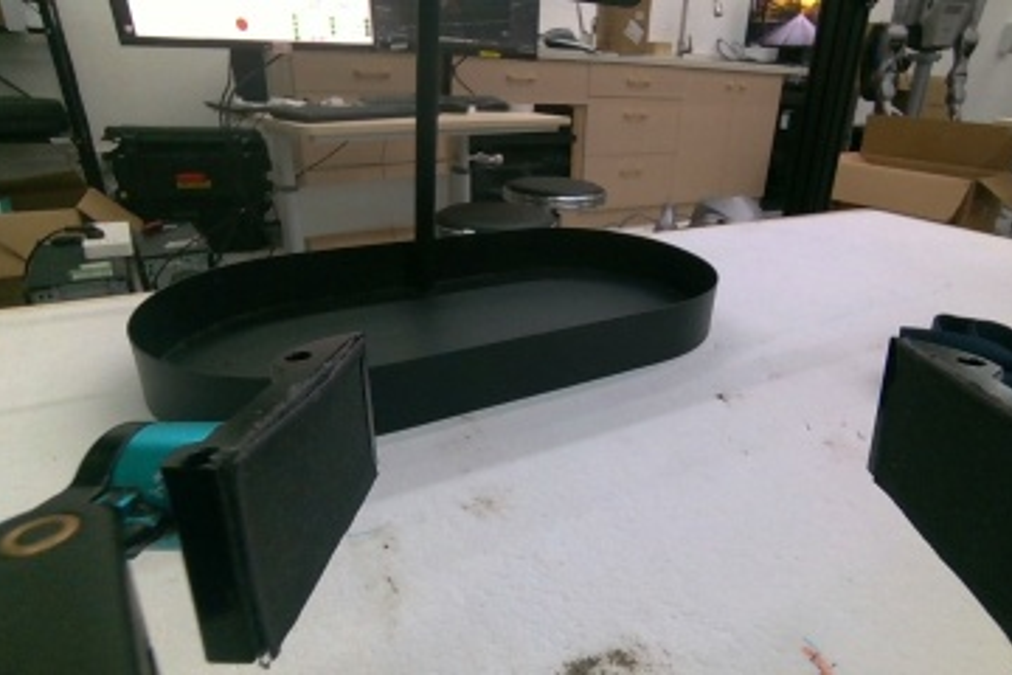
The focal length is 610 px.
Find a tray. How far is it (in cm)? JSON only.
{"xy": [498, 316], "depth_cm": 35.2}
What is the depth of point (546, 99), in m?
2.762
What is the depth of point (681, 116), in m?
3.199
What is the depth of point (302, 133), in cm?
128.3
